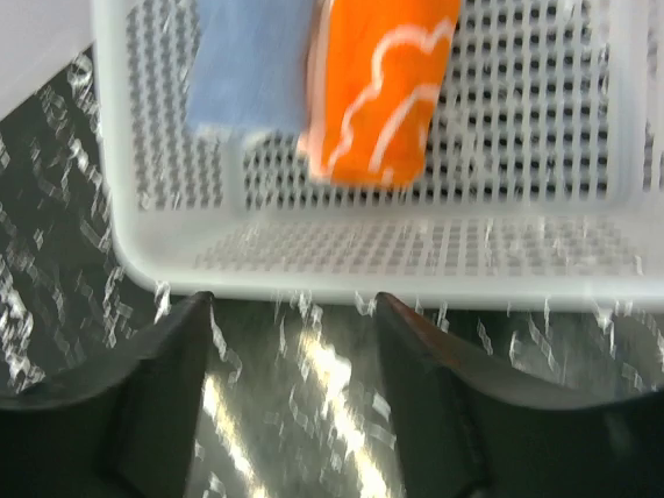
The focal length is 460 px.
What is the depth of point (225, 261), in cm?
29.2
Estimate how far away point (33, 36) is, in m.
0.385
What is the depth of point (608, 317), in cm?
29.2
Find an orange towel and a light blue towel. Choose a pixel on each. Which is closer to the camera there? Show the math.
Orange towel: at (390, 16), depth ~ 26.5 cm
Light blue towel: at (255, 2), depth ~ 29.4 cm
Depths: 26.5 < 29.4
Closer: orange towel
